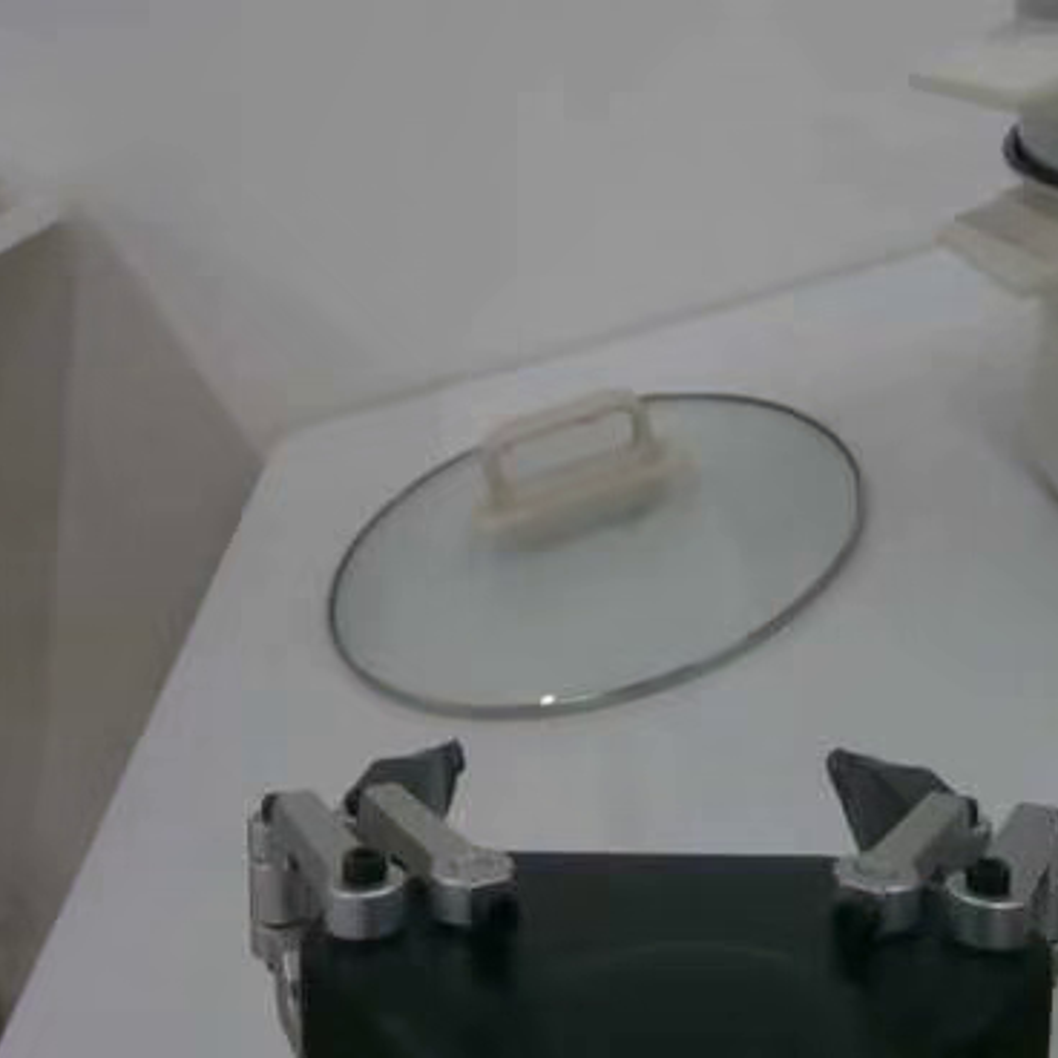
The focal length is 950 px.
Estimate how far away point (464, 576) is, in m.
0.481
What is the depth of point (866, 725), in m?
0.339
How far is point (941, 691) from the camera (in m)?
0.344
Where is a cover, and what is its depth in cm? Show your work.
Position in the image: (596, 564)
Opposite edges: (329, 631), (857, 472)
Size in pixels = √((857 - 329)² + (631 - 472)²) = 551 px
Physical size ≈ 27.7 cm
Distance = focal length × physical size / size in pixels = 950 × 27.7 / 551 = 47.8 cm
